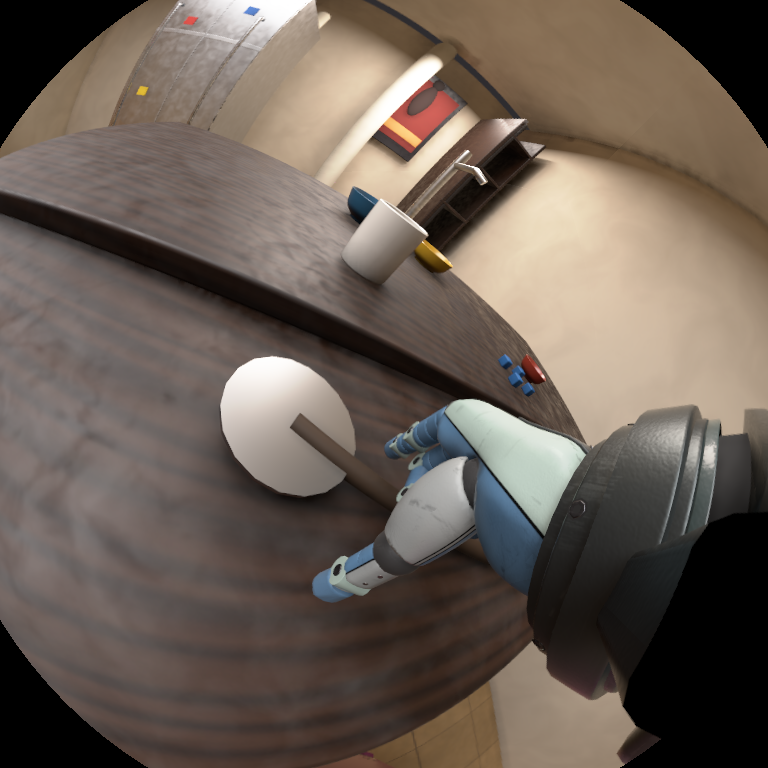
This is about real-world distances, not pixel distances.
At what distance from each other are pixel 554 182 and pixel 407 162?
1.578 metres

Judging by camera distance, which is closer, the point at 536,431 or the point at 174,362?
the point at 536,431

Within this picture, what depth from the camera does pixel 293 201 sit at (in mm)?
380

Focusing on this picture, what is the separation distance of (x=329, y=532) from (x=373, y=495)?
3.7 centimetres

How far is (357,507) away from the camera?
0.169 metres

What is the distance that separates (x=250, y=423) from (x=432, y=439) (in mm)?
94

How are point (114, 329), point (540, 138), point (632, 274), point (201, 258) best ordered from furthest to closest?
point (540, 138), point (632, 274), point (201, 258), point (114, 329)

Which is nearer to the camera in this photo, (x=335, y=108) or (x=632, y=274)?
(x=632, y=274)

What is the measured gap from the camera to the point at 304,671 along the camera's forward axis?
0.078 metres

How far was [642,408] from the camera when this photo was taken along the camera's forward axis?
821 millimetres

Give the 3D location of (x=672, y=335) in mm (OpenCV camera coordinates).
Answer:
(1348, -227, 736)

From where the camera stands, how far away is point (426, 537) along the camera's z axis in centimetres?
7.0

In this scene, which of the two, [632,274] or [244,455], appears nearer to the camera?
[244,455]

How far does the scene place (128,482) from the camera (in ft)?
0.279

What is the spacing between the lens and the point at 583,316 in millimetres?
1177

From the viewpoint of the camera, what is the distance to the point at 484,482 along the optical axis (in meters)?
0.062

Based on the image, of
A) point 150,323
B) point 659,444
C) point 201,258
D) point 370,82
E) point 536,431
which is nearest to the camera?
point 659,444

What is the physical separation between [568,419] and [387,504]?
3.311 ft

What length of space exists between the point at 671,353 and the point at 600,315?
0.453 m

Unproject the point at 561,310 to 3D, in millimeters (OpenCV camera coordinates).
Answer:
(1027, -425, 1301)

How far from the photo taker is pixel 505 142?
1.410 m

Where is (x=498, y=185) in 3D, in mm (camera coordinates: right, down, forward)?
(981, -1700, 1747)

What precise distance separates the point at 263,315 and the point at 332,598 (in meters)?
0.219
